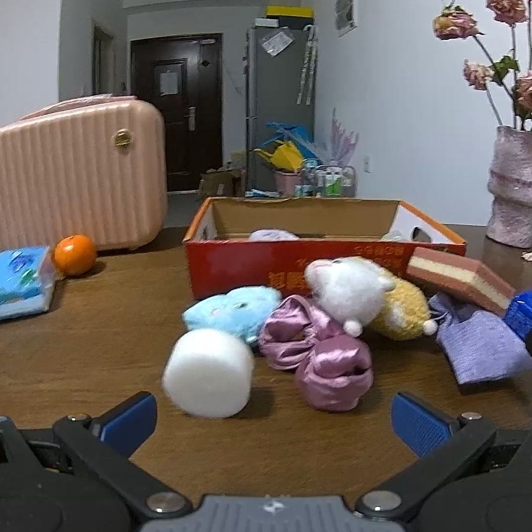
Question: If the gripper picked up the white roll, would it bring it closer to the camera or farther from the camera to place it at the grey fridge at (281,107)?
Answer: farther

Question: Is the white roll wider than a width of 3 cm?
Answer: yes

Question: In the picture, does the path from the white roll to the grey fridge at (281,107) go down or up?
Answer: up

